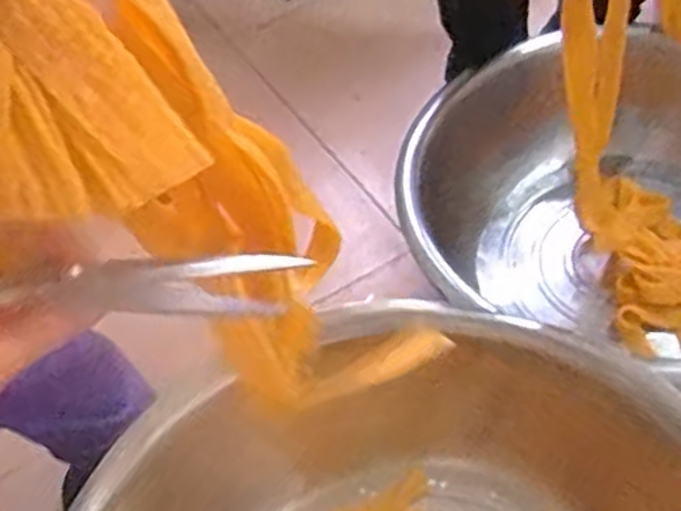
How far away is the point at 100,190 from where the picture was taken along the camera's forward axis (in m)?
0.31

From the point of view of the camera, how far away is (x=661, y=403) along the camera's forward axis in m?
0.74

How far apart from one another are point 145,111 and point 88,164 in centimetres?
2.9

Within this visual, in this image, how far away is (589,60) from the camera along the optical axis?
2.937 feet

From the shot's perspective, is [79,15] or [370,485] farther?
[370,485]

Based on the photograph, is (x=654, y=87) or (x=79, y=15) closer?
(x=79, y=15)

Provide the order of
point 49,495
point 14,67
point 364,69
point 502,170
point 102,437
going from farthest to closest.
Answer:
point 364,69
point 502,170
point 49,495
point 102,437
point 14,67

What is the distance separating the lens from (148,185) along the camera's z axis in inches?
12.34

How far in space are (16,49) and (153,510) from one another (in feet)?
2.26

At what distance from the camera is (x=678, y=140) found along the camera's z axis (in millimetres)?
1112

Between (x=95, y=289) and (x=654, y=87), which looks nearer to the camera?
(x=95, y=289)

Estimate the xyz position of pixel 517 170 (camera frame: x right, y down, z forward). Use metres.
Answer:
(0.234, -0.112, 1.116)

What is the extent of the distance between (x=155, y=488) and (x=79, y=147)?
2.223 feet

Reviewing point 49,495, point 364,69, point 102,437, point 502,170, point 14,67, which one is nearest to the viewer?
point 14,67

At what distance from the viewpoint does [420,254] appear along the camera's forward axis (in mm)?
912

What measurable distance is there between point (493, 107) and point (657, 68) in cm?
22.4

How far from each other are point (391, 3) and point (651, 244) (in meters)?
0.68

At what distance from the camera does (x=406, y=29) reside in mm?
1452

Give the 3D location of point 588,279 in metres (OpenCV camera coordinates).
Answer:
(0.309, 0.030, 1.051)

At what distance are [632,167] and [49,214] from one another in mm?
982

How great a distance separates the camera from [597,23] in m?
0.89

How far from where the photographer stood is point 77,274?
1.007 feet

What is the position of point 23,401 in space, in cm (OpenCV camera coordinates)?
(-30.1, 13.9, 83.4)
